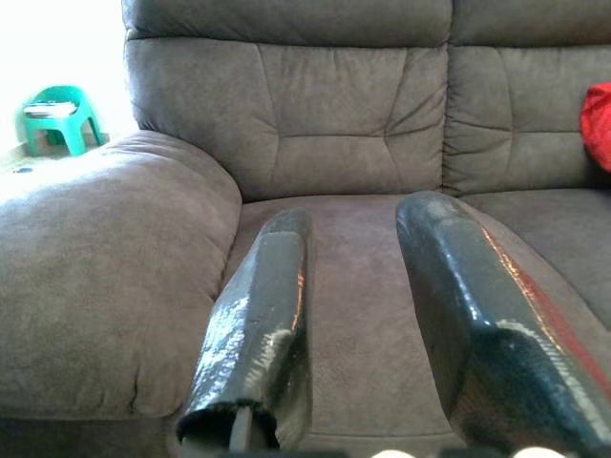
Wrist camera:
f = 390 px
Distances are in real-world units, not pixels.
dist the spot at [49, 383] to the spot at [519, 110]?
959 mm

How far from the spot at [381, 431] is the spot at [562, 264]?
401 mm

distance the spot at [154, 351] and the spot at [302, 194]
529 mm

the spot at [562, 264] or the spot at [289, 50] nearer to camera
the spot at [562, 264]

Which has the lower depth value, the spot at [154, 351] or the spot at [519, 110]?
the spot at [154, 351]

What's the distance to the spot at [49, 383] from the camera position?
285 mm

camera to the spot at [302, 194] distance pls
809 mm

